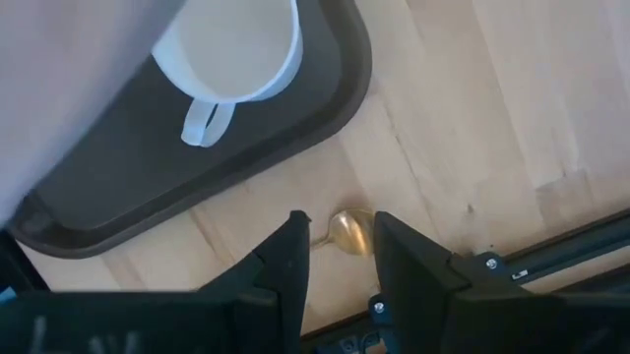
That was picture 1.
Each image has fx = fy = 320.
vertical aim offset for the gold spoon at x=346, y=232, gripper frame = Down 4 in
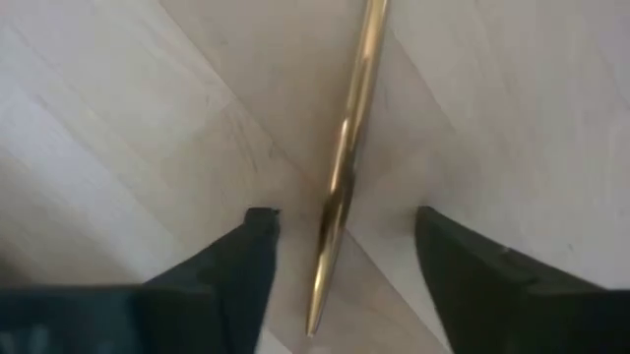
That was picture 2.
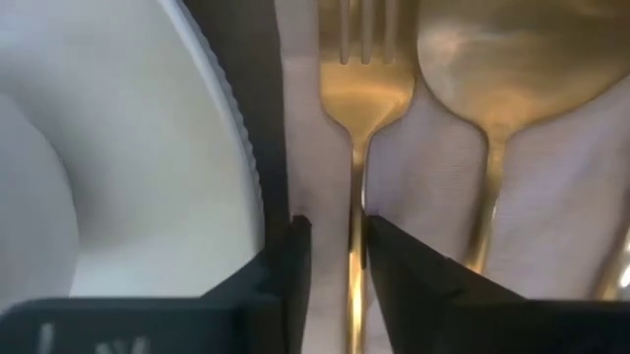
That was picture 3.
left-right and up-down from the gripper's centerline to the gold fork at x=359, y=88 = Right 0 in, then up 2 in
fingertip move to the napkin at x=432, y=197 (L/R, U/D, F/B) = Right 1 in, then up 1 in, then back 0 in
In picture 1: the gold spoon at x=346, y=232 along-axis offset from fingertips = 6 in
